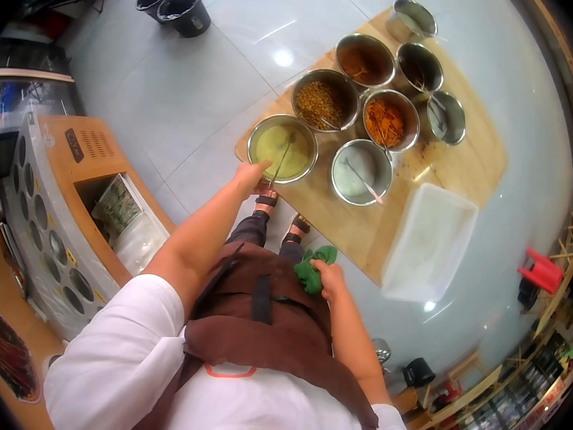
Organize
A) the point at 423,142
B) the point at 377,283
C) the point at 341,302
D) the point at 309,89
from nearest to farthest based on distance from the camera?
the point at 341,302 < the point at 309,89 < the point at 423,142 < the point at 377,283

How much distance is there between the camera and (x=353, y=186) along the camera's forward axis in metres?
0.575

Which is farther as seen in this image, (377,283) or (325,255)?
(377,283)

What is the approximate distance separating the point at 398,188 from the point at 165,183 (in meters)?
1.106

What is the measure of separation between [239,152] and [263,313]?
418 millimetres

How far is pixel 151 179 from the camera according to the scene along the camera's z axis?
105.7 centimetres

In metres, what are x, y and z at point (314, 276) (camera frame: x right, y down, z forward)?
(0.065, 0.142, 0.494)

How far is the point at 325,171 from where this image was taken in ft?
1.909

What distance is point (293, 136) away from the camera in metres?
0.550

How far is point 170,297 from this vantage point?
0.678 feet

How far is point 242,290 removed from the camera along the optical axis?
0.411 m

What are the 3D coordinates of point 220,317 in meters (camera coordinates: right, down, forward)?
(-0.077, 0.120, 0.231)

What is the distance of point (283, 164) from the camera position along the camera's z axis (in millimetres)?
572

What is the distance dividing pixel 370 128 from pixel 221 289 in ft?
1.745

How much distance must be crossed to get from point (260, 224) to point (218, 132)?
1.653 ft

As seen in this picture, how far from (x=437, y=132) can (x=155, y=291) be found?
772 mm

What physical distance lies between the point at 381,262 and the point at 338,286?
286 mm

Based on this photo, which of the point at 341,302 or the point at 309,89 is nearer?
the point at 341,302

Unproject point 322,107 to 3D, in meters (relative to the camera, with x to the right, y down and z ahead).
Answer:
(0.091, -0.271, 0.510)

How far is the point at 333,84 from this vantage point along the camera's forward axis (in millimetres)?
495

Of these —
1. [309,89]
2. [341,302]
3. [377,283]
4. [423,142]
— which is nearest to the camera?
[341,302]

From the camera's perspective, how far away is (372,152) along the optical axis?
562 mm
